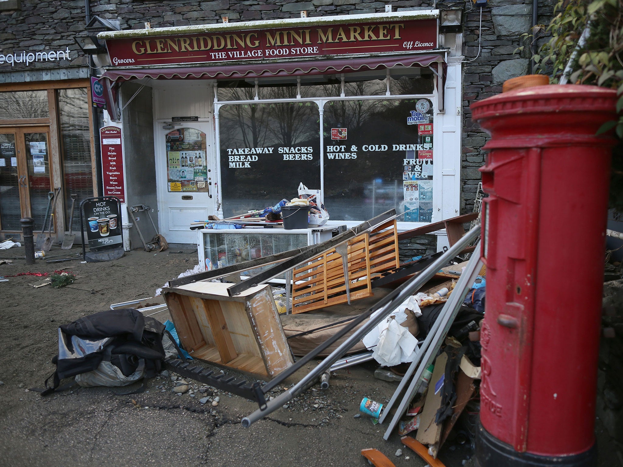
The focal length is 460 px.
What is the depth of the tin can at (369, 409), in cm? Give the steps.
Edge pixels: (360, 403), (381, 411)
Actual size ≈ 14.5 cm
Apparent size = √((381 - 360)² + (411 - 403)²) = 22 px
Depth = focal length · actual size / apparent size = 460 · 14.5 / 22 = 303.2 cm
